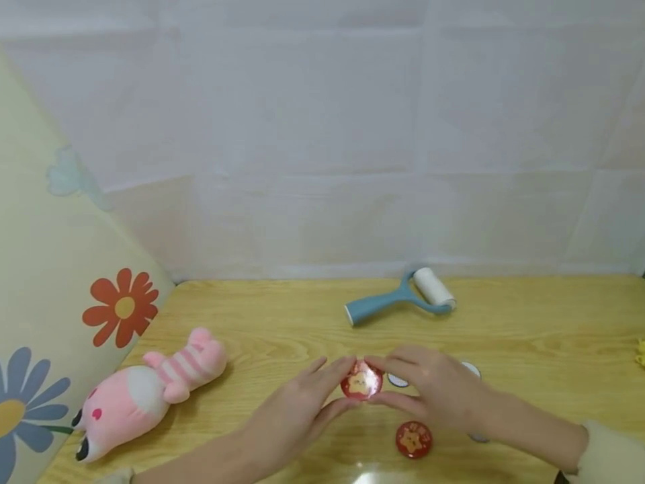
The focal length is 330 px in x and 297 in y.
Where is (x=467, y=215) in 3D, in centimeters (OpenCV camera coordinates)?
(27.3, -5.6, 58.6)

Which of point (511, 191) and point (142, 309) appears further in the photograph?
point (142, 309)

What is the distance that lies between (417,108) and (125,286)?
59.0cm

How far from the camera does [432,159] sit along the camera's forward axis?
1.765ft

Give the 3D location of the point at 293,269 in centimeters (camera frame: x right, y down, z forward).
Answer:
(-5.9, 6.4, 71.4)

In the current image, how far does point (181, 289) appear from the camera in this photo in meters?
0.738

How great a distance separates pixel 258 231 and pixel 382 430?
1.408 ft

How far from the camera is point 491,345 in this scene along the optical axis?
53.2 centimetres

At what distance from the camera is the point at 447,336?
0.565 metres

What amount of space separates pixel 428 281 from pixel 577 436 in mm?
374

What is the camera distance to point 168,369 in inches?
20.65

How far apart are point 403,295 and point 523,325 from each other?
232 millimetres

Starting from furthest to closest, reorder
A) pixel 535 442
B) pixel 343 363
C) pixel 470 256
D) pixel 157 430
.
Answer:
1. pixel 470 256
2. pixel 157 430
3. pixel 343 363
4. pixel 535 442

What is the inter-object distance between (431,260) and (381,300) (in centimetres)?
14.9

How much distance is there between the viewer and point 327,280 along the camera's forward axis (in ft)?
2.330

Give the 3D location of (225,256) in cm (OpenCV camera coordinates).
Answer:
(-19.2, 3.2, 70.7)

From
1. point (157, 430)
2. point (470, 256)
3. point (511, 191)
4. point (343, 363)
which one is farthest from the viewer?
point (470, 256)

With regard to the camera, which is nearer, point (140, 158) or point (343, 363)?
point (343, 363)

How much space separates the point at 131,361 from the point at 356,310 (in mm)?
395

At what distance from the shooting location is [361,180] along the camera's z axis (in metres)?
0.574

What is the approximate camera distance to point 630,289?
1.860 feet

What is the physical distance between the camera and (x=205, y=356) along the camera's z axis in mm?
524
